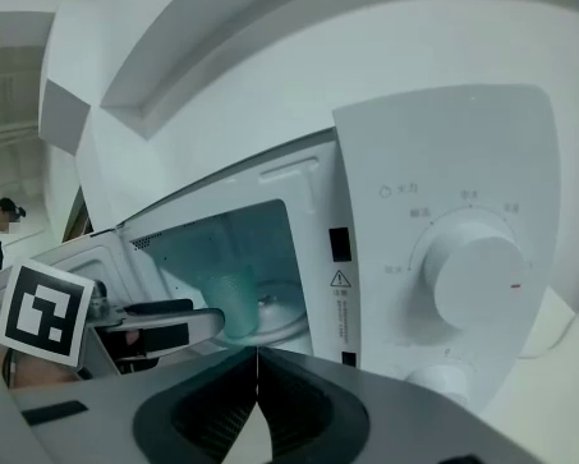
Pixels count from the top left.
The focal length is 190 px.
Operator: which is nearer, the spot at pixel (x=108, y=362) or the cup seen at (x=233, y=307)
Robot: The spot at pixel (x=108, y=362)
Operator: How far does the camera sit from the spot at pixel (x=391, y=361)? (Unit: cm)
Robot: 9.0 cm
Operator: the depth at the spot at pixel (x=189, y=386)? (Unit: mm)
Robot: 52 mm
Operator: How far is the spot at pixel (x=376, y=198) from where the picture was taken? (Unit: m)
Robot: 0.075 m
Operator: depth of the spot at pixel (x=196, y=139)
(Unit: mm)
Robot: 488 mm
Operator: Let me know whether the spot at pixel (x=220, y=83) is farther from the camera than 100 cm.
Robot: No
